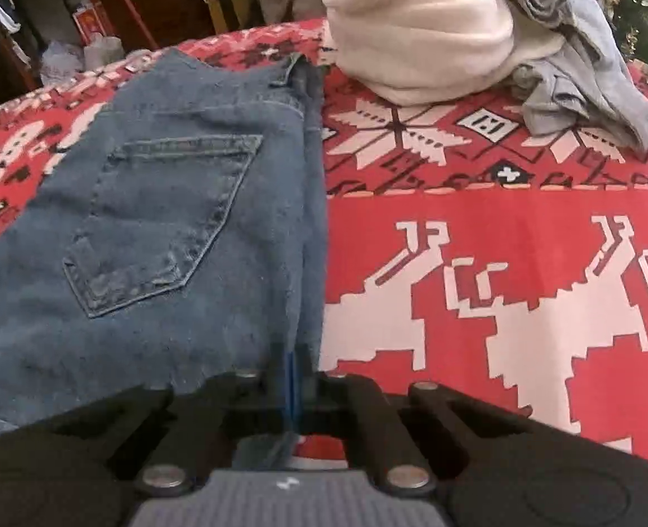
Can you see a cream garment? Write 1 for yes and 0 for no.
1
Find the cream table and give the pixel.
no cream table in this image
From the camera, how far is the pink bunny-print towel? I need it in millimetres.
not in view
